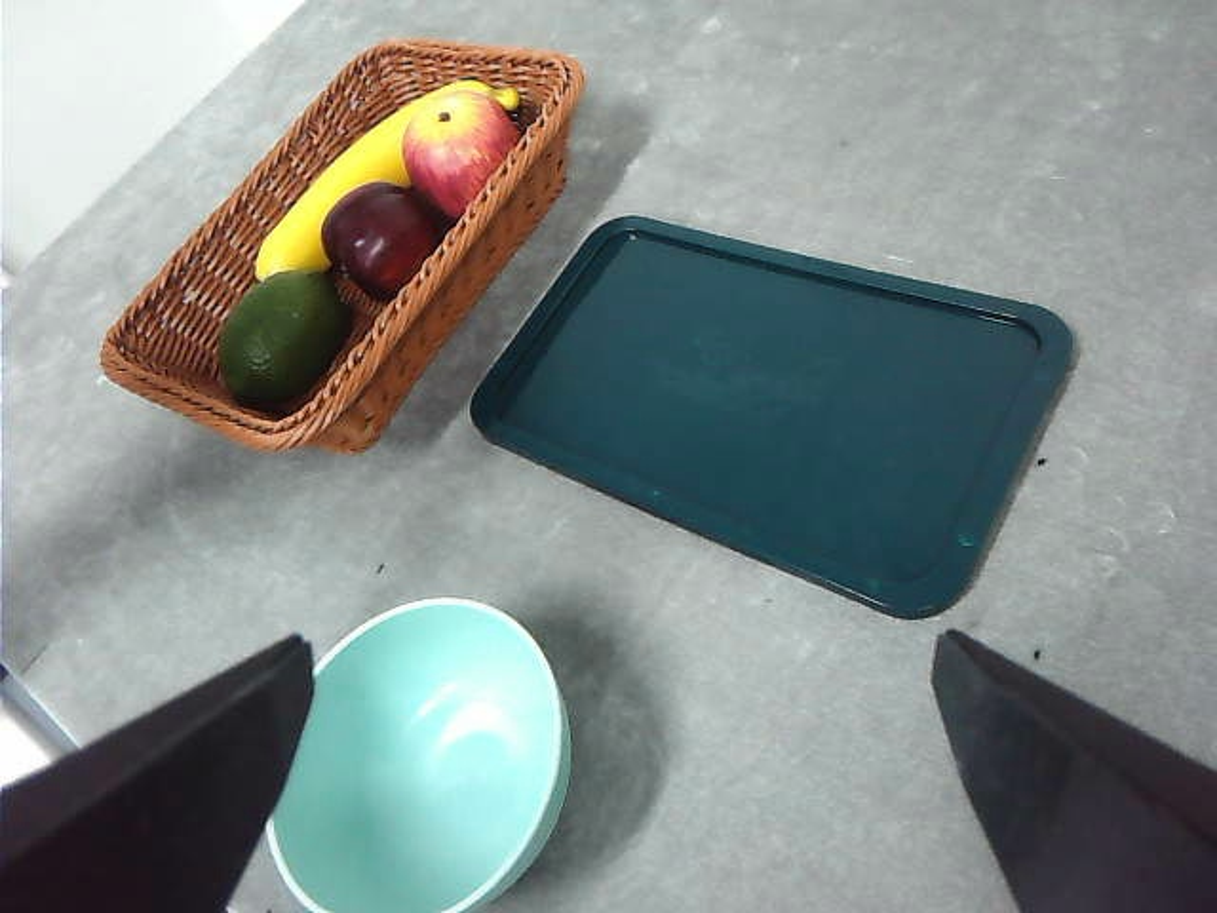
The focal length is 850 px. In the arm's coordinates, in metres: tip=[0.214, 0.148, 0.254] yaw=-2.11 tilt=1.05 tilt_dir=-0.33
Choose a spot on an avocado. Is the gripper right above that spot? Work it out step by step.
Avocado: at (284, 335)
Spot straight below the gripper: below the image
Offset right in the image ≈ -0.251 m
Offset up in the image ≈ 0.281 m
Image right, in the arm's axes = (cos(yaw), sin(yaw)) = (cos(-2.11), sin(-2.11)) = (-0.513, -0.858)
Image up, in the arm's axes = (-sin(yaw), cos(yaw)) = (0.858, -0.513)
Move = offset right · image right + offset up · image up = -0.251 · (-0.513, -0.858) + 0.281 · (0.858, -0.513) = (0.370, 0.071) m
New position = tip + move = (0.214, 0.148) + (0.370, 0.071) = (0.584, 0.219) m
Length of the move = √(0.370² + 0.071²) = 0.377 m
Lined up (within 0.02 m)? 0.377 ≥ 0.02, so no
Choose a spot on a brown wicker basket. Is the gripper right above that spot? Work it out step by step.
Brown wicker basket: at (409, 288)
Spot straight below the gripper: below the image
Offset right in the image ≈ -0.170 m
Offset up in the image ≈ 0.284 m
Image right, in the arm's axes = (cos(yaw), sin(yaw)) = (cos(-2.11), sin(-2.11)) = (-0.513, -0.858)
Image up, in the arm's axes = (-sin(yaw), cos(yaw)) = (0.858, -0.513)
Move = offset right · image right + offset up · image up = -0.170 · (-0.513, -0.858) + 0.284 · (0.858, -0.513) = (0.331, 0.000) m
New position = tip + move = (0.214, 0.148) + (0.331, 0.000) = (0.545, 0.148) m
Length of the move = √(0.331² + 0.000²) = 0.331 m
Lined up (within 0.02 m)? 0.331 ≥ 0.02, so no
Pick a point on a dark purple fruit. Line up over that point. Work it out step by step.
Dark purple fruit: at (383, 233)
Spot straight below the gripper: below the image
Offset right in the image ≈ -0.196 m
Offset up in the image ≈ 0.338 m
Image right, in the arm's axes = (cos(yaw), sin(yaw)) = (cos(-2.11), sin(-2.11)) = (-0.513, -0.858)
Image up, in the arm's axes = (-sin(yaw), cos(yaw)) = (0.858, -0.513)
Move = offset right · image right + offset up · image up = -0.196 · (-0.513, -0.858) + 0.338 · (0.858, -0.513) = (0.391, -0.005) m
New position = tip + move = (0.214, 0.148) + (0.391, -0.005) = (0.605, 0.143) m
Length of the move = √(0.391² + (-0.005)²) = 0.391 m
Lined up already (within 0.02 m)? 0.391 ≥ 0.02, so no
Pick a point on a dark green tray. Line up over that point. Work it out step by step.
Dark green tray: at (778, 409)
Spot straight below the gripper: below the image
Offset right in the image ≈ 0.002 m
Offset up in the image ≈ 0.215 m
Image right, in the arm's axes = (cos(yaw), sin(yaw)) = (cos(-2.11), sin(-2.11)) = (-0.513, -0.858)
Image up, in the arm's axes = (-sin(yaw), cos(yaw)) = (0.858, -0.513)
Move = offset right · image right + offset up · image up = 0.002 · (-0.513, -0.858) + 0.215 · (0.858, -0.513) = (0.183, -0.112) m
New position = tip + move = (0.214, 0.148) + (0.183, -0.112) = (0.397, 0.036) m
Length of the move = √(0.183² + (-0.112)²) = 0.215 m
Lined up already (within 0.02 m)? 0.215 ≥ 0.02, so no
